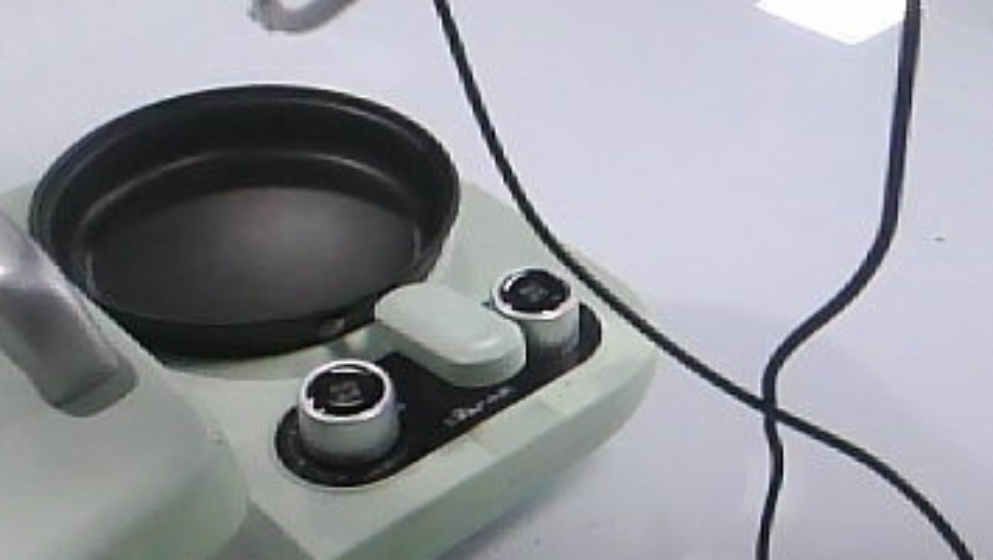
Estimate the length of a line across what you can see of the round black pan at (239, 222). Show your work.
Real size ≈ 16.2 cm
Opposite edges: (32, 222), (451, 222)
Apparent size = 451 - 32 = 419 px
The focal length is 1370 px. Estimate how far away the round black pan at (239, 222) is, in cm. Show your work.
Distance = focal length · real size / apparent size = 1370 · 16.2 / 419 = 53.0 cm
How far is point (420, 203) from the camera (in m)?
0.58
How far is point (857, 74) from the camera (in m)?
0.78
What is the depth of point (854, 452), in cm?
54.7
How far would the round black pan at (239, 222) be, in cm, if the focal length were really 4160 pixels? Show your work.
Distance = focal length · real size / apparent size = 4160 · 16.2 / 419 = 160.8 cm
